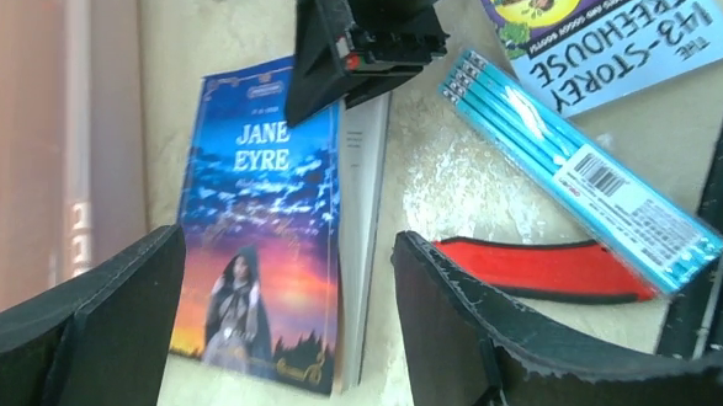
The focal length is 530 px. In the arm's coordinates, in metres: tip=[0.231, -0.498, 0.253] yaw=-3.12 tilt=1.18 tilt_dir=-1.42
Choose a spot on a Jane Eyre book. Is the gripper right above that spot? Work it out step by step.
Jane Eyre book: at (260, 163)
Where the gripper would land: (404, 292)
Error right in the picture ≈ -0.088 m
Error up in the picture ≈ 0.085 m
Picture right, in the arm's axes = (cos(yaw), sin(yaw)) = (cos(-3.12), sin(-3.12)) = (-1.000, -0.022)
Picture up, in the arm's axes = (-sin(yaw), cos(yaw)) = (0.022, -1.000)
Move = error right × picture right + error up × picture up = -0.088 × (-1.000, -0.022) + 0.085 × (0.022, -1.000) = (0.090, -0.083) m
New position = tip + move = (0.231, -0.498) + (0.090, -0.083) = (0.321, -0.581) m
Length of the move = √(0.090² + (-0.083)²) = 0.122 m
Lined up (within 0.02 m)? 0.122 ≥ 0.02, so no
